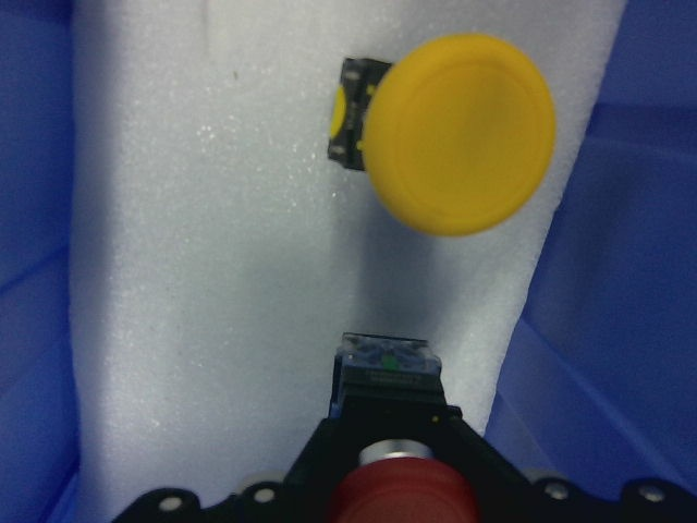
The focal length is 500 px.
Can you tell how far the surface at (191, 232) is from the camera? About 18.2cm.
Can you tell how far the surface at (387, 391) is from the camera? About 15.5cm.
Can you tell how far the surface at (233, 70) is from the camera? About 16.7cm.
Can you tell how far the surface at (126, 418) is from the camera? About 20.3cm.
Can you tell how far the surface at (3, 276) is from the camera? About 14.1cm.
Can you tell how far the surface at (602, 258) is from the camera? About 16.6cm.
